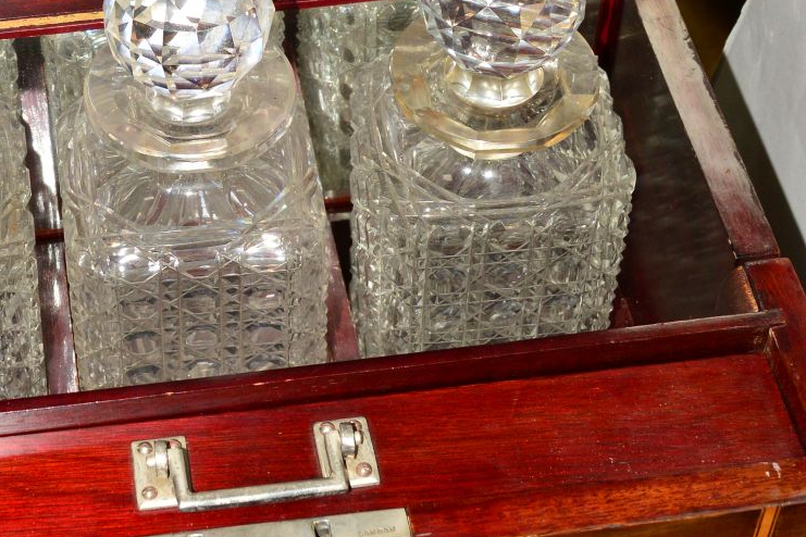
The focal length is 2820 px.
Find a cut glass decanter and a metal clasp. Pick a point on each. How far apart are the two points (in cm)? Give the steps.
Cut glass decanter: pixel (190, 177), depth ≈ 105.8 cm
Metal clasp: pixel (183, 496), depth ≈ 95.6 cm
Difference in the image plane ≈ 10.4 cm
Depth difference = 105.8 - 95.6 = 10.2 cm
Total distance = √(difference in the image plane² + depth difference²) = √(10.4² + 10.2²) = 14.6 cm
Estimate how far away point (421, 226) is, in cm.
106.5
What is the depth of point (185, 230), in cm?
105.1
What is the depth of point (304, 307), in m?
1.081
